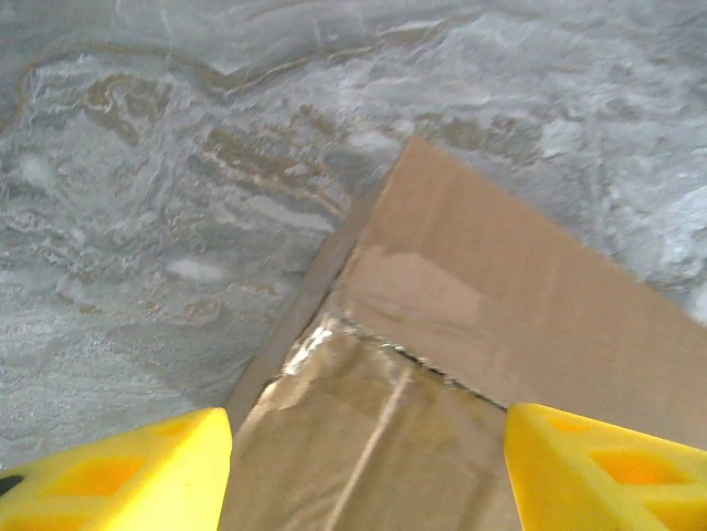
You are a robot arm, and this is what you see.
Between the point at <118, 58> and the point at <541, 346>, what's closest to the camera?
The nearer to the camera, of the point at <118, 58> and the point at <541, 346>, is the point at <541, 346>.

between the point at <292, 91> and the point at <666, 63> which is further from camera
In this photo, of the point at <292, 91> and the point at <666, 63>, the more distant one is the point at <666, 63>.

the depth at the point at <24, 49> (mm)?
The photo places the point at <24, 49> at a depth of 270 mm.

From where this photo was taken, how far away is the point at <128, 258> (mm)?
Seen from the camera, the point at <128, 258> lies at a depth of 265 mm.

